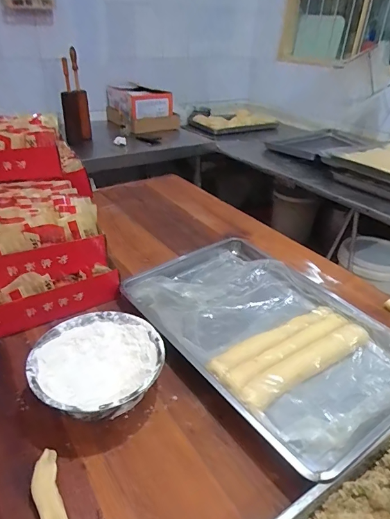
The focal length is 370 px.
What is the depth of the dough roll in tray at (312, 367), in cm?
71.2
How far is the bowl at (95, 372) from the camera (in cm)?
67.2
